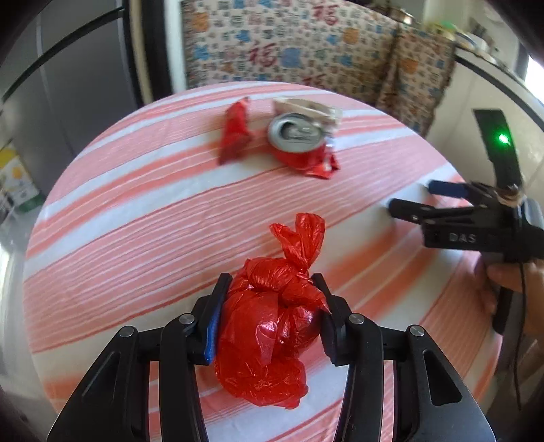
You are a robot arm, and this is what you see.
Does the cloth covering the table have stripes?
Yes, the tablecloth is striped.
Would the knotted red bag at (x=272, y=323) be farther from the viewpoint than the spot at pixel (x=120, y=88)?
no
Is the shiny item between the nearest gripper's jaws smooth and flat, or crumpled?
Crumpled
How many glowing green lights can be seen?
One
